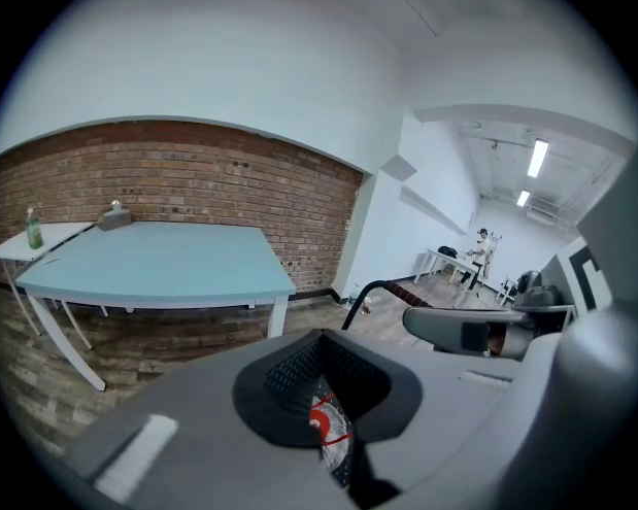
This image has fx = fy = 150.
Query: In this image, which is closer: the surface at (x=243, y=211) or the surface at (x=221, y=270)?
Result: the surface at (x=221, y=270)
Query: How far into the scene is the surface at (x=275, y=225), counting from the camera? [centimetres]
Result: 120 cm
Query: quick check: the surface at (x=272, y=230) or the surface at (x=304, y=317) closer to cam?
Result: the surface at (x=272, y=230)
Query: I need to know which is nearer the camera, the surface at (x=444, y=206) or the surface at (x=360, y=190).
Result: the surface at (x=360, y=190)
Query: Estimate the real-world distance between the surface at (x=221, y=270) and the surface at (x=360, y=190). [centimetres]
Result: 142 cm
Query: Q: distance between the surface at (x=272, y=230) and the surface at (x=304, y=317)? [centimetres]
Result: 85 cm
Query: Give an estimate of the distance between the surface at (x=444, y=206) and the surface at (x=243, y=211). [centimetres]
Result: 333 cm
